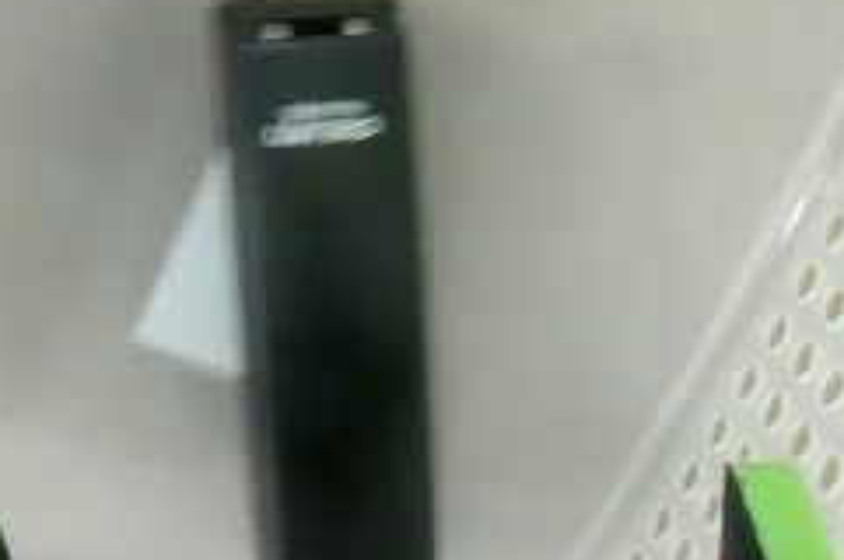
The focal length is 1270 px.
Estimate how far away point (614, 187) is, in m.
0.24
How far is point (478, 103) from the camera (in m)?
0.23
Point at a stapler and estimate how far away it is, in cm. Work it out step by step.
Pixel: (334, 337)
Edges: (243, 349), (424, 337)
Apparent size = sqrt((424 - 243)^2 + (349 - 337)^2) = 181 px
True size: about 2.9 cm
Depth = focal length * true size / apparent size = 1270 * 2.9 / 181 = 20.3 cm
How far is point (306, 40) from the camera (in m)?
0.19
